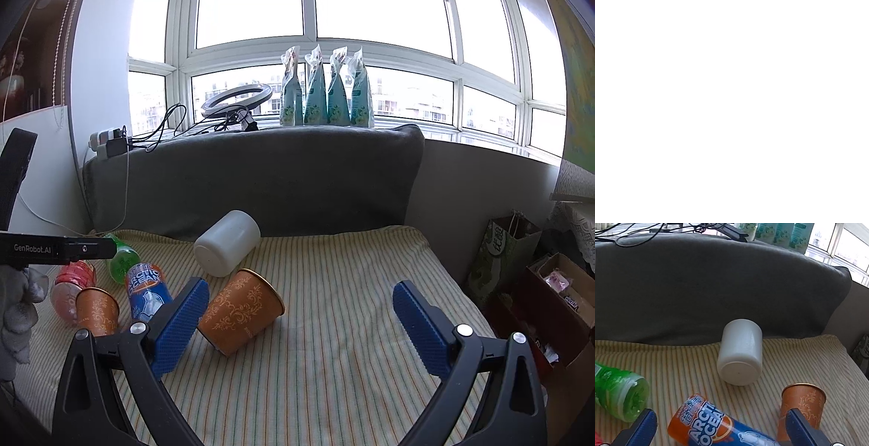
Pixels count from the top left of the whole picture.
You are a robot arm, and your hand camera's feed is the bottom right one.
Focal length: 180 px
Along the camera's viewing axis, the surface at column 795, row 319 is 18.1 inches out.
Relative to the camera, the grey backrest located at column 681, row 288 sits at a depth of 12.5 inches.
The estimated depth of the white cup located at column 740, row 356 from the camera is 10.1 inches.
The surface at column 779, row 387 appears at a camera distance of 12.0 inches.
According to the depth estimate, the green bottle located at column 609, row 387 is 6.9 inches from the camera.
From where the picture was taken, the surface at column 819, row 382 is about 13.0 inches away.
